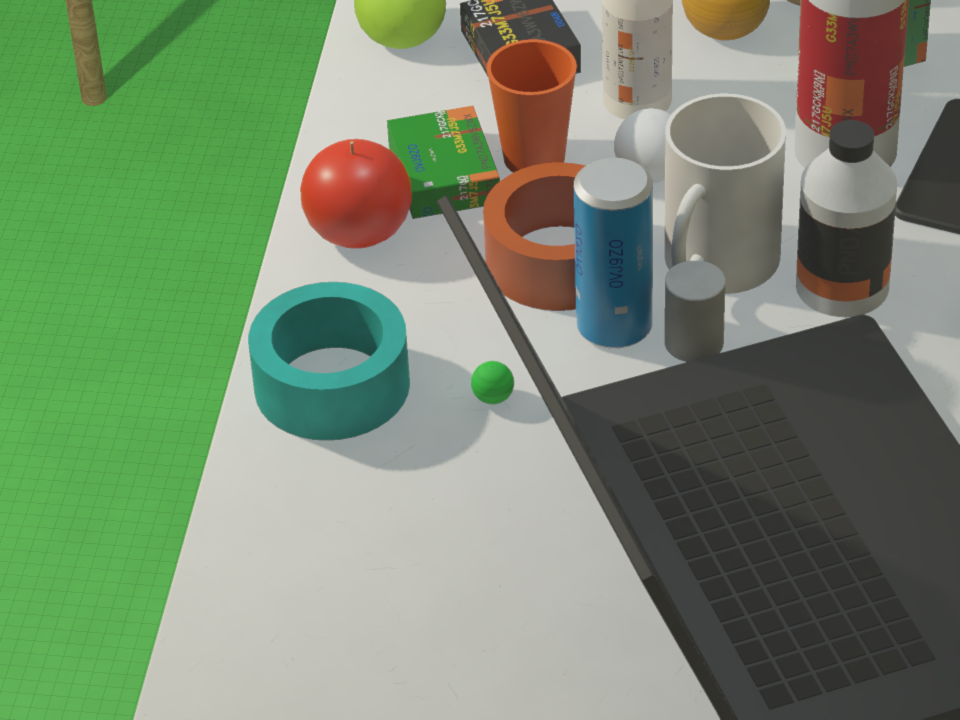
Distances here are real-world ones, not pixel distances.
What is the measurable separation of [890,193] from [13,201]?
4.499ft

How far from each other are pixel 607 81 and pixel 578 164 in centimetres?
12.5

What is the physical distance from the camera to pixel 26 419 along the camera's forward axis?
292.9 cm

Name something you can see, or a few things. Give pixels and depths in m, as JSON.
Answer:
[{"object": "ball", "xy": [492, 382], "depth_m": 2.023}, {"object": "cylinder", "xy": [694, 310], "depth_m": 2.032}]

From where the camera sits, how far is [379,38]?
2310mm

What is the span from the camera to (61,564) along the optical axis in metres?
2.786

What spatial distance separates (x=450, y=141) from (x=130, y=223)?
990 millimetres

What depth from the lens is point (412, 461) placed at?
6.582ft

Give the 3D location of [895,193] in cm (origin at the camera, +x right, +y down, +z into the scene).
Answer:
(28.3, -11.3, 204.4)

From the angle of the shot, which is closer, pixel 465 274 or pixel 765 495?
pixel 765 495

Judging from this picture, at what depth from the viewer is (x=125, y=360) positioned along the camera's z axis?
2985 millimetres

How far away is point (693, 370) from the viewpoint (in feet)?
6.704

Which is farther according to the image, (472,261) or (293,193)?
(293,193)

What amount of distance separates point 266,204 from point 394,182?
3.410 ft

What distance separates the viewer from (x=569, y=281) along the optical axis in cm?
209.1

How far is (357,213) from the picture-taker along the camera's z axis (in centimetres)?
211.7

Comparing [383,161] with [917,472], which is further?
[383,161]

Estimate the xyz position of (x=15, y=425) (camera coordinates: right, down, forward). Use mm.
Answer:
(-452, 64, 2923)
